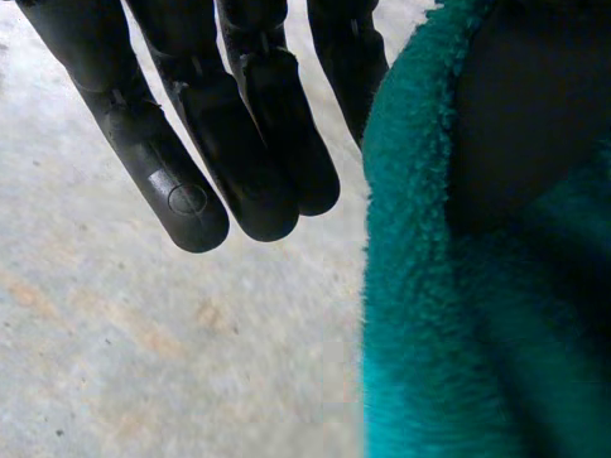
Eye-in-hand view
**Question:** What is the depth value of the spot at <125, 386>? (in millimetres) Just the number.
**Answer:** 538

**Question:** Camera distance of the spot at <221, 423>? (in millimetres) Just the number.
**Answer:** 529

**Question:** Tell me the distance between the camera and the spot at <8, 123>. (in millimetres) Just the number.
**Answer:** 579

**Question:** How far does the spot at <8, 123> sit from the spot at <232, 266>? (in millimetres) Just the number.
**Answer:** 308

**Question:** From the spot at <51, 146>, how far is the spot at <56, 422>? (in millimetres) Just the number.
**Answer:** 305

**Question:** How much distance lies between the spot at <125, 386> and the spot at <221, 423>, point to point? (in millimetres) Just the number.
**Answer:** 112

